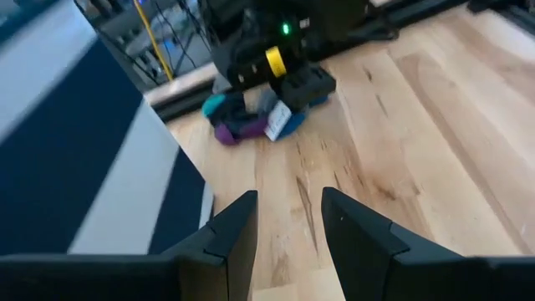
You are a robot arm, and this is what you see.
Aligning the TCP with the navy striped fabric bin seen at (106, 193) requires a shift to the left.
Only counting the approach direction, the white tag seen at (279, 116) is forward of the fingertip plane by 0.278 m.
Looking down the gripper's axis, the fingertips are behind the navy striped fabric bin by 0.075 m.
